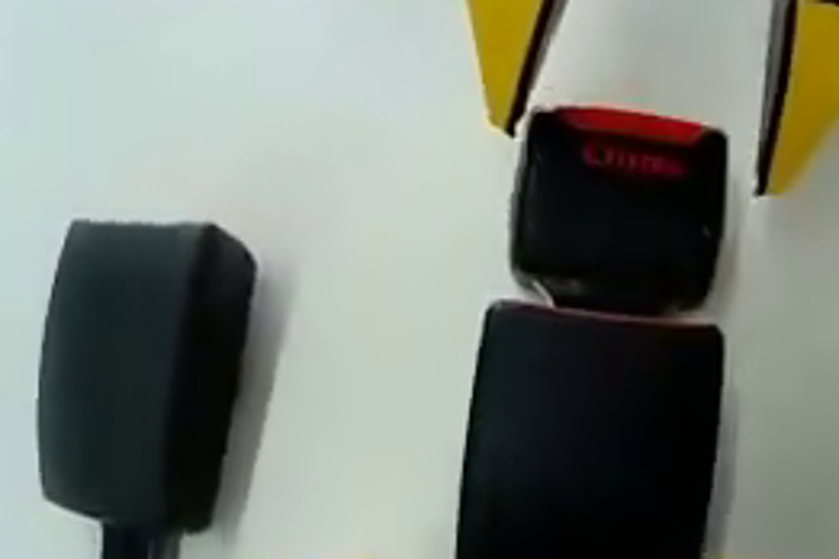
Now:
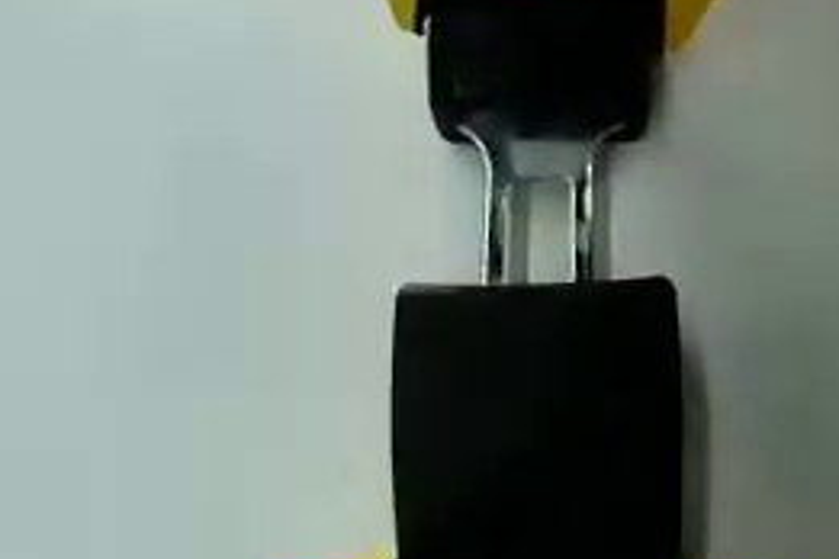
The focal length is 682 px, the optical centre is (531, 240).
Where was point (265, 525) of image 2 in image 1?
[20, 352]
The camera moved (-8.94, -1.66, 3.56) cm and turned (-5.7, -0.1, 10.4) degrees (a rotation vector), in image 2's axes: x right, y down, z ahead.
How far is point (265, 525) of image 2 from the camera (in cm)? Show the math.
Match in image 1: (20, 352)
Lens distortion: too large to triangulate
Estimated depth ≈ 13.0 cm
